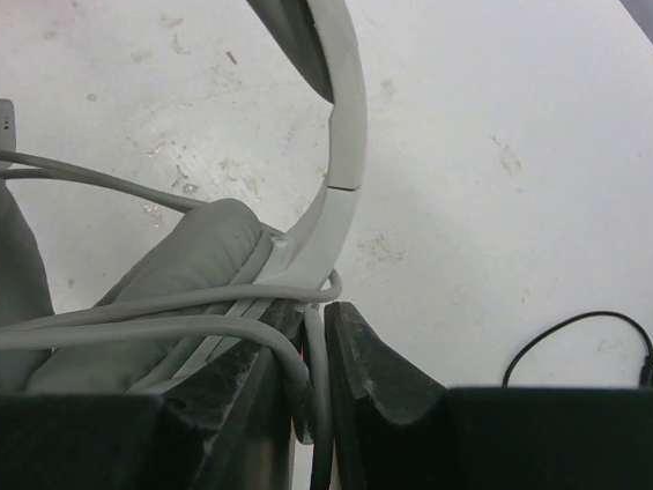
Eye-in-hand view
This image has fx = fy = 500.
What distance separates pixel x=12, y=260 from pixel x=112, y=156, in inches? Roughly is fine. 9 inches
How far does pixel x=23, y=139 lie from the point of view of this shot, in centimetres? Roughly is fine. 36 centimetres
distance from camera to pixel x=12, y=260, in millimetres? 166 millimetres
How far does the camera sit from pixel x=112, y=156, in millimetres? 367 millimetres
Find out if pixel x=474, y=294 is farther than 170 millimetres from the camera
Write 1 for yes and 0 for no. 1
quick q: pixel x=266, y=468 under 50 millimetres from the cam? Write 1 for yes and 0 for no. 0
